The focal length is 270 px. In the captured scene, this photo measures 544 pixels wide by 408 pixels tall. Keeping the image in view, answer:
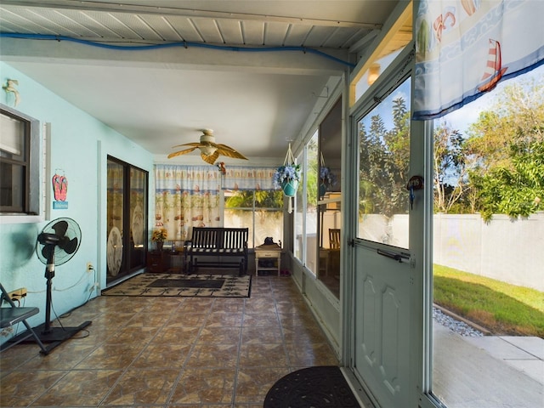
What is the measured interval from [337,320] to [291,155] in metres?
2.21

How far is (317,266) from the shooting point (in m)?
3.05

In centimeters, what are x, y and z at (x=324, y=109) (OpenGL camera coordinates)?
(56, 101, -285)

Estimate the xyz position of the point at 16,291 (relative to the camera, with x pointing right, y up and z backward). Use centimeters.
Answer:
(-237, -82, -248)

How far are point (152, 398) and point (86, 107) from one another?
330cm

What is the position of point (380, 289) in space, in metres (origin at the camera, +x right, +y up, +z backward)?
(0.66, -0.52, -1.62)

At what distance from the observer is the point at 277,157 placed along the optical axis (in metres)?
5.96

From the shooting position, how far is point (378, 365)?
163cm

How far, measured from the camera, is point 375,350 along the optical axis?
5.52 ft

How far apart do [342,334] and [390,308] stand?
2.53 ft

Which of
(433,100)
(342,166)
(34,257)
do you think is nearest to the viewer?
(433,100)

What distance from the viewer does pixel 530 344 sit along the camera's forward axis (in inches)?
29.5

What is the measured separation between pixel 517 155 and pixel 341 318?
1.70 meters

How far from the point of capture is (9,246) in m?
2.42

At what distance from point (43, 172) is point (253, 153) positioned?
355 cm

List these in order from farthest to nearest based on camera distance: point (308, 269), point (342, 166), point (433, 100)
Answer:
point (308, 269) → point (342, 166) → point (433, 100)

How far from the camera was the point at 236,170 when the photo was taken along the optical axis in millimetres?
5941

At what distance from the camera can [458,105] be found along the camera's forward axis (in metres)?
0.87

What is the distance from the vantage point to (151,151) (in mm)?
5609

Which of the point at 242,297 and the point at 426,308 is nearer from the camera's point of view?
the point at 426,308

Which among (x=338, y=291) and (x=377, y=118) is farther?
(x=338, y=291)

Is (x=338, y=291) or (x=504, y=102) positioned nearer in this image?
(x=504, y=102)

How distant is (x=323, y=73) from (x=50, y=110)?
2.92 metres
